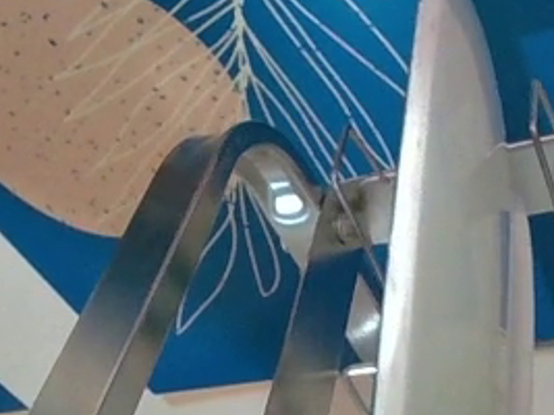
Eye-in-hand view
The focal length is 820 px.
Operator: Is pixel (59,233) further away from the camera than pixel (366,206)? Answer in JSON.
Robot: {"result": true}
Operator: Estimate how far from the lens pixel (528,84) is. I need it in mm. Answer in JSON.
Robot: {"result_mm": 356}
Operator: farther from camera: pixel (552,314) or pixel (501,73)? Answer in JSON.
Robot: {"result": "pixel (552,314)"}
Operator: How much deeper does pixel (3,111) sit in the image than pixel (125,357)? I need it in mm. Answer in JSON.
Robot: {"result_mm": 277}
